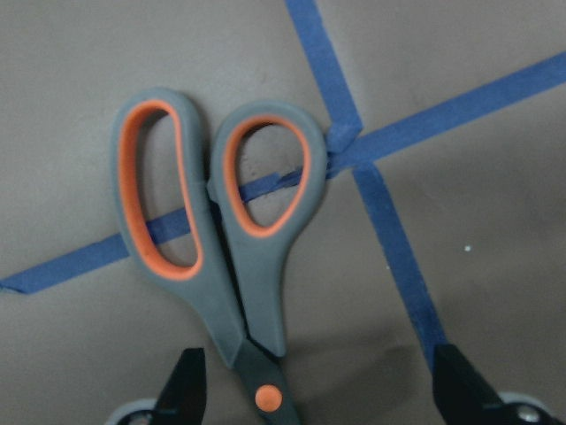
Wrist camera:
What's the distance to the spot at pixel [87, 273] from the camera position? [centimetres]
16.1 centimetres
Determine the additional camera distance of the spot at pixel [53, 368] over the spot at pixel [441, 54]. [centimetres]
2.7 centimetres
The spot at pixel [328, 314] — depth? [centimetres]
15.5 centimetres
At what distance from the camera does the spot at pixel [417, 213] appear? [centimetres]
14.7 centimetres
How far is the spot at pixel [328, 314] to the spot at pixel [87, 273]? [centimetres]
9.5 centimetres
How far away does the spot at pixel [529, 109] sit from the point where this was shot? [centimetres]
14.0 centimetres
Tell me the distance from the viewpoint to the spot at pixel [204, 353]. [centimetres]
15.4 centimetres
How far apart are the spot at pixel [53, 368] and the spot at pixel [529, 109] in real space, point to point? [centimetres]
20.7 centimetres
